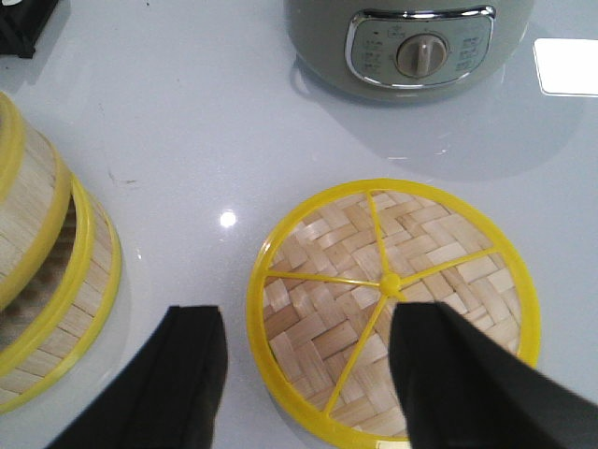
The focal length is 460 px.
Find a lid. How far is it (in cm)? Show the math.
Pixel: (368, 245)
Opposite edges: (266, 384), (498, 229)
Size in pixels = sqrt((498 - 266)^2 + (384 - 229)^2) = 279 px
Physical size: about 22.2 cm
Depth = focal length * physical size / size in pixels = 460 * 22.2 / 279 = 36.6 cm
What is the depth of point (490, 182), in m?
0.43
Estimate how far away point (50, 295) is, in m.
0.32
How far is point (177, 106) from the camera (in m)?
0.50
